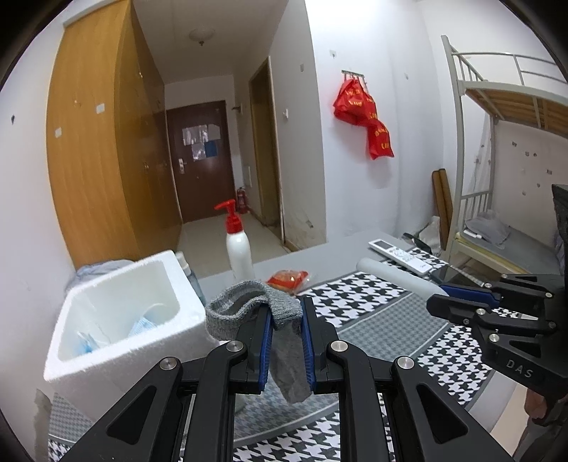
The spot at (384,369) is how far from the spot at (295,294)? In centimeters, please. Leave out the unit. 35.8
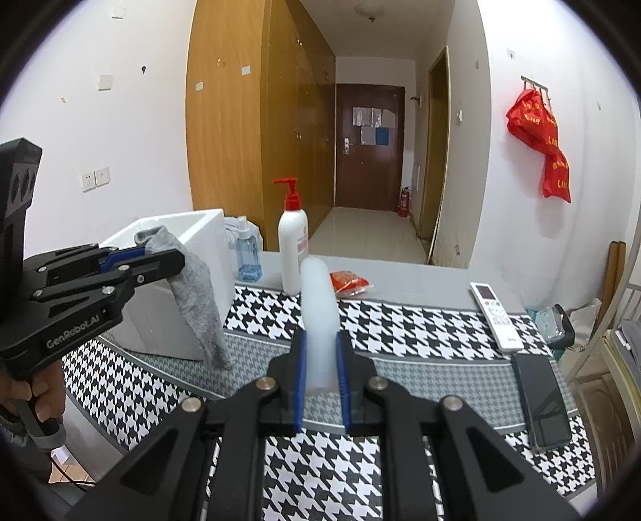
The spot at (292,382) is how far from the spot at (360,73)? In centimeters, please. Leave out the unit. 410.4
